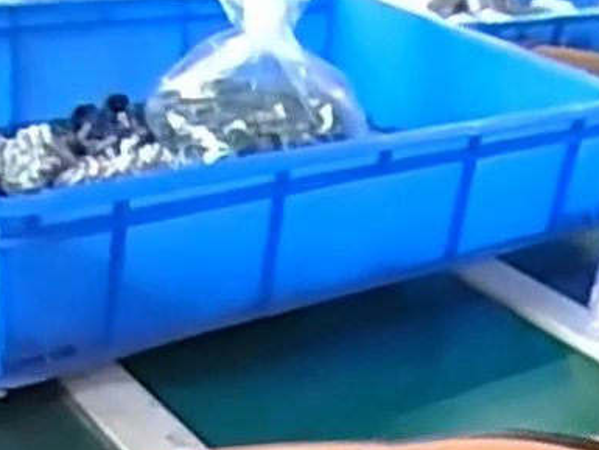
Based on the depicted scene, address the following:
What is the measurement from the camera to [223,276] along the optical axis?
0.727 meters

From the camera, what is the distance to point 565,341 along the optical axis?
2.766ft

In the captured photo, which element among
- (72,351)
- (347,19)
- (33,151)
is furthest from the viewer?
(347,19)

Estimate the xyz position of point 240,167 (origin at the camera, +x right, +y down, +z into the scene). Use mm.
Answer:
(-37, -36, 699)

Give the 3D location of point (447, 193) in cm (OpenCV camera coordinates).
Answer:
(10.8, -2.3, 83.0)

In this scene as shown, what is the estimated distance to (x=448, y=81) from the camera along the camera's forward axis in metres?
1.186

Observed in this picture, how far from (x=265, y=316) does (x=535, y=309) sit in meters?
0.227

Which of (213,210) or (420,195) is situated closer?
(213,210)

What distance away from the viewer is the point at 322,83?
1.027 metres

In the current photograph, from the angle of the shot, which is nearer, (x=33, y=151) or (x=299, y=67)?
(x=33, y=151)

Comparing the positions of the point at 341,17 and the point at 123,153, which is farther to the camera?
the point at 341,17

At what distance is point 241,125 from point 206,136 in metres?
0.031

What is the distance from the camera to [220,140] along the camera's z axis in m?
0.933

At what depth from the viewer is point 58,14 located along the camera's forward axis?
3.426 feet

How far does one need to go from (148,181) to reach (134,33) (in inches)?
18.09

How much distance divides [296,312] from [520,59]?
0.500 m

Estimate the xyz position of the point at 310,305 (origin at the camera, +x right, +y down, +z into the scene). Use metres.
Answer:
(0.008, 0.057, 0.796)

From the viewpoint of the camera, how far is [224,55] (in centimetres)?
100.4

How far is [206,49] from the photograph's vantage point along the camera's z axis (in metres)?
1.021

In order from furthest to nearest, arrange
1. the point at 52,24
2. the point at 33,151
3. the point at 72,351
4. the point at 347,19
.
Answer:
1. the point at 347,19
2. the point at 52,24
3. the point at 33,151
4. the point at 72,351

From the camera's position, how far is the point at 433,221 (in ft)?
2.750

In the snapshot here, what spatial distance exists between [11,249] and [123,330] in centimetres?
11.4

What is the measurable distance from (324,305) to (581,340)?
0.638 ft
